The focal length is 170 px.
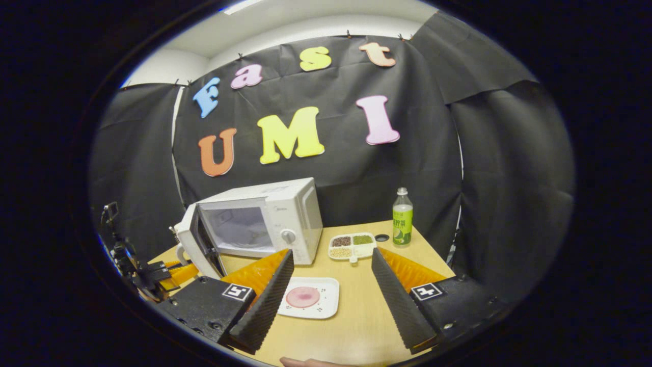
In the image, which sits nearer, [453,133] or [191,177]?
[453,133]

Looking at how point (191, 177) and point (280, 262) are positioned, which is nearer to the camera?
point (280, 262)

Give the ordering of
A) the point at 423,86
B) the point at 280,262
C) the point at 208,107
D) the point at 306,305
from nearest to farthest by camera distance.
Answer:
the point at 280,262
the point at 306,305
the point at 423,86
the point at 208,107

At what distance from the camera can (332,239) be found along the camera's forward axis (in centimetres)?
57.9

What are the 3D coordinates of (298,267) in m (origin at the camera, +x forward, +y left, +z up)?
(0.442, 0.091, -0.284)

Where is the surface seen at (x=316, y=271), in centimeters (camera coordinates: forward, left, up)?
(41.3, 3.3, -27.9)

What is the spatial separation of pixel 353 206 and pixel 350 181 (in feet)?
0.440

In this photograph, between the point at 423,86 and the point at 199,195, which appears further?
the point at 199,195

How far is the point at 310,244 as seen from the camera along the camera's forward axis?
1.512 feet

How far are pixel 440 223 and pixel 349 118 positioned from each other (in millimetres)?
774

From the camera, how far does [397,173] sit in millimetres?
706

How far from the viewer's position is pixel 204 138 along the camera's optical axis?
74.6cm

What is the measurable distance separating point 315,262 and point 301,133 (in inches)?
25.59

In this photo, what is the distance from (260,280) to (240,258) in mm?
548

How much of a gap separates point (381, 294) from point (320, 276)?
0.181 m

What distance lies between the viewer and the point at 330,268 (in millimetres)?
419

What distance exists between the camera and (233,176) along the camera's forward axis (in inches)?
31.91

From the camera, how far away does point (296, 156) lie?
30.59 inches

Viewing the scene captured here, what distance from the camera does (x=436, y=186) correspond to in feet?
2.209

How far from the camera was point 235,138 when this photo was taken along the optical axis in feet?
2.575

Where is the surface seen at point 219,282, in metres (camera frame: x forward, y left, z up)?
(0.066, 0.068, -0.068)

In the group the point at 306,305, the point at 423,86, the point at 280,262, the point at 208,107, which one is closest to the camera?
the point at 280,262

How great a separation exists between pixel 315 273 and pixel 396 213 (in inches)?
11.94
